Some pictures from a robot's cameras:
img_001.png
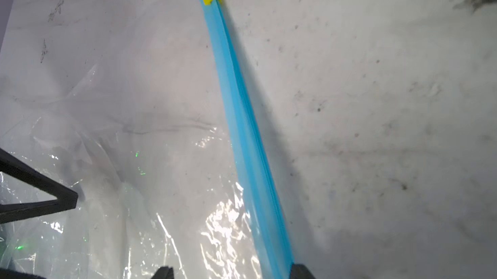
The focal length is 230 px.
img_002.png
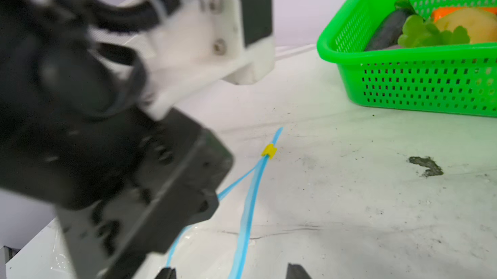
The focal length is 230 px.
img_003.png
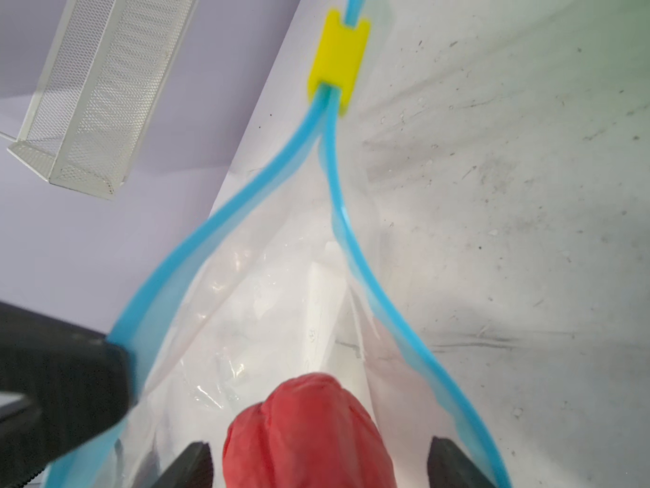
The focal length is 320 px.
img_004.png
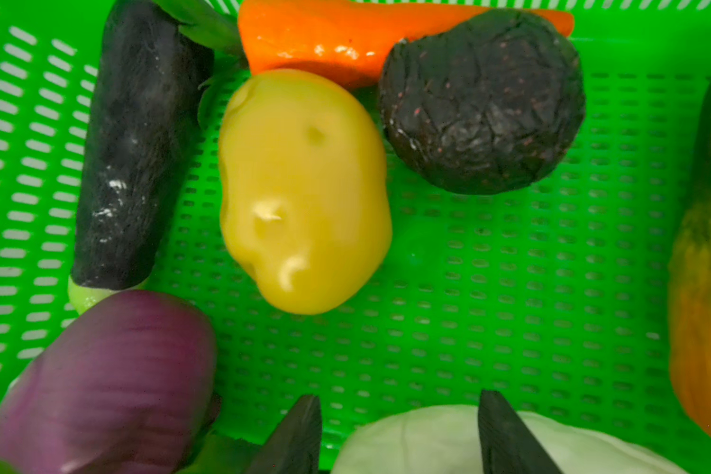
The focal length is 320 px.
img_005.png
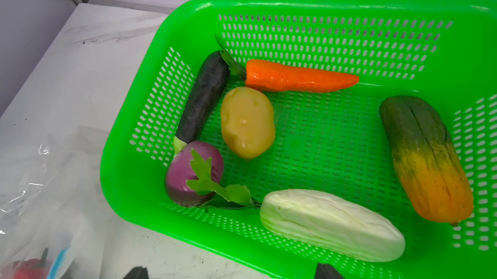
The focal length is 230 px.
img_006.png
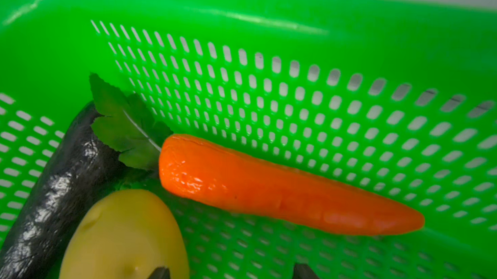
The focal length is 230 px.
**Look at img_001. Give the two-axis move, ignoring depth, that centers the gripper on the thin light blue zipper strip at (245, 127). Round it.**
Roughly 0.01 m to the right and 0.04 m up.

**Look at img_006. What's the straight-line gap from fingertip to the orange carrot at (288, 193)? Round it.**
Looks like 0.05 m.

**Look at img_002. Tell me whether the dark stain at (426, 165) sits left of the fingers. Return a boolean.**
False

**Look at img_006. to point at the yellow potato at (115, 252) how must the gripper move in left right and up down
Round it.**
It needs 0.05 m to the left and 0.00 m up.

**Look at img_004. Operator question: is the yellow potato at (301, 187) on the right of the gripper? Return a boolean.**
False

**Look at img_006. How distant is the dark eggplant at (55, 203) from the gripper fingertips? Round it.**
Distance is 0.12 m.

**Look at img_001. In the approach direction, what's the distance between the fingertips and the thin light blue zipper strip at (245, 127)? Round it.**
0.05 m more.

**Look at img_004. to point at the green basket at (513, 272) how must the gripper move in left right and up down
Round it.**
Jog 0.05 m to the right and 0.01 m up.

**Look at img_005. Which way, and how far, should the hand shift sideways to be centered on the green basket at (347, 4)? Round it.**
0.13 m to the right or so.

